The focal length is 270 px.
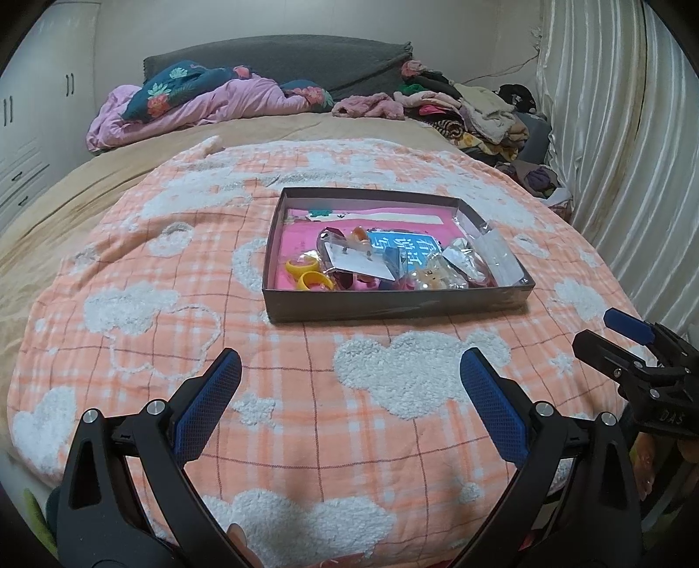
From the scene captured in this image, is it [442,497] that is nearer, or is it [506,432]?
[506,432]

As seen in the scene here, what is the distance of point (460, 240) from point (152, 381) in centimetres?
37.7

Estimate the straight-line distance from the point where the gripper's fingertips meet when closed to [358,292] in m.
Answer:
0.104

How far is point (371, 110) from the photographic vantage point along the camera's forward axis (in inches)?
52.53

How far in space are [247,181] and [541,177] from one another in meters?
1.649

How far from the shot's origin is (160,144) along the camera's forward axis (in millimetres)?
863

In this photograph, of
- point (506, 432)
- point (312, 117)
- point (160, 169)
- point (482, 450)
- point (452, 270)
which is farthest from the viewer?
point (312, 117)

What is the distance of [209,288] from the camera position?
266 millimetres

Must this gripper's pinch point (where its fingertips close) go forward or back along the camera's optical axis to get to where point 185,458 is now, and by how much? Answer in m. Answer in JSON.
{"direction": "back", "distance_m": 0.076}

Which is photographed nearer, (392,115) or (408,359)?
(408,359)

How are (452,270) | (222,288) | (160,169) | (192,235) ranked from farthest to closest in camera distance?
(160,169) > (192,235) > (452,270) > (222,288)

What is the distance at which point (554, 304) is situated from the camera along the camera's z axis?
297 millimetres

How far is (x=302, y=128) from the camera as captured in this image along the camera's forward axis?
0.970m

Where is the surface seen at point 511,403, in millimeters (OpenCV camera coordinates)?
(52, 40, 68)

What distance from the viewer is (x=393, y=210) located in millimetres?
427

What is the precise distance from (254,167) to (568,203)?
68.04 inches

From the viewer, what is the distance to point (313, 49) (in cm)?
146.4

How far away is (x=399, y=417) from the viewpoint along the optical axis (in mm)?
191

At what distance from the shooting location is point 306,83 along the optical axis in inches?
49.82

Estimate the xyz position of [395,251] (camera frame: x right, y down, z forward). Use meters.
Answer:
(0.051, -0.030, 0.293)

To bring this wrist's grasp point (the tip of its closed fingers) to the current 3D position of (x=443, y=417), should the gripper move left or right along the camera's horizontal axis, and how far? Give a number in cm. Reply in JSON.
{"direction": "right", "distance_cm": 7.9}

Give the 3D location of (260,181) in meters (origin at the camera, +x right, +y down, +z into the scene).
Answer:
(-0.170, -0.187, 0.477)

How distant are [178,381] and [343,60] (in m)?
2.196

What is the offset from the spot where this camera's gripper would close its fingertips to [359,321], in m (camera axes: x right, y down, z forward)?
(0.011, 0.006, 0.125)

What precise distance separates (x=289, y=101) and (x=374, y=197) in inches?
49.30

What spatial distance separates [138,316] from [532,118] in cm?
232.3

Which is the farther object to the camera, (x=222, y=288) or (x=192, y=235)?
(x=192, y=235)
